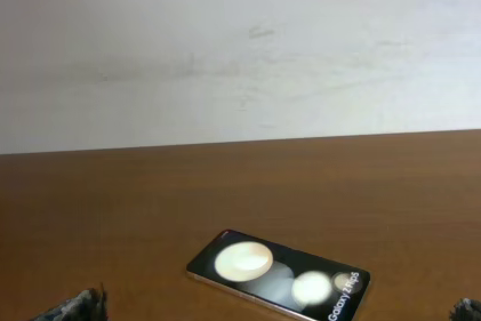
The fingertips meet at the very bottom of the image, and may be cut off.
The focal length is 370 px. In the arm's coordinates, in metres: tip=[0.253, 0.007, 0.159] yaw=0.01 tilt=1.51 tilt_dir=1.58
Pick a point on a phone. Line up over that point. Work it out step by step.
Phone: pixel (312, 287)
Going straight down, the gripper lands: below the picture
Gap right in the picture ≈ 0.011 m
Gap up in the picture ≈ 0.174 m
Picture right, in the arm's axes = (cos(yaw), sin(yaw)) = (cos(0.01), sin(0.01)) = (1.000, 0.010)
Picture up, in the arm's axes = (-sin(yaw), cos(yaw)) = (-0.010, 1.000)
Move = gap right × picture right + gap up × picture up = 0.011 × (1.000, 0.010) + 0.174 × (-0.010, 1.000) = (0.009, 0.174) m
New position = tip + move = (0.253, 0.007) + (0.009, 0.174) = (0.262, 0.181) m
Length of the move = √(0.009² + 0.174²) = 0.174 m
Lined up to begin with (within 0.02 m)? 0.174 ≥ 0.02, so no
